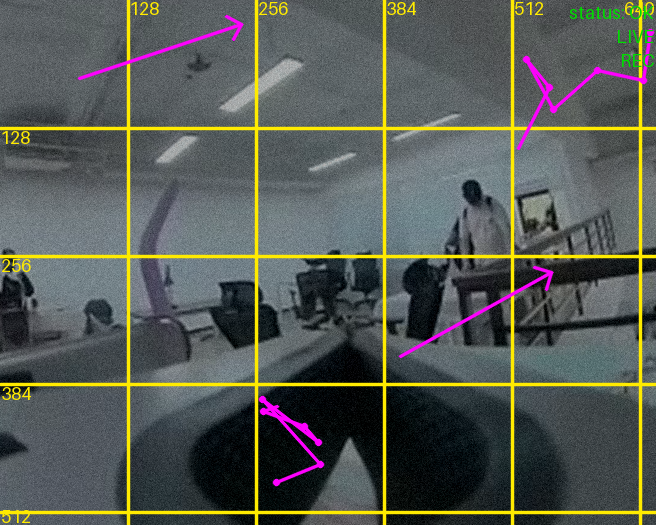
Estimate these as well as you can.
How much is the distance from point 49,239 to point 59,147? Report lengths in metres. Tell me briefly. Around 1.52m.
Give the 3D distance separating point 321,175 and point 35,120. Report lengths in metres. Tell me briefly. I get 5.11m.
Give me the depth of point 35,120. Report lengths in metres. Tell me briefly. Approximately 4.50m.
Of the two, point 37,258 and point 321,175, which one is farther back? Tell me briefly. I think point 321,175.
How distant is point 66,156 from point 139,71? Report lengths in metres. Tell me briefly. The distance is about 2.07m.
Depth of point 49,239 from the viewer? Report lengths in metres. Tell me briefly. 5.36m or so.
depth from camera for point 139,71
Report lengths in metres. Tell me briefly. Roughly 4.05m from the viewpoint.
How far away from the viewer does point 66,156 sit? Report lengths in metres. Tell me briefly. About 4.99m.
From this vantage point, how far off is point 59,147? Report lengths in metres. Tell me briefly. I'd say 4.82m.
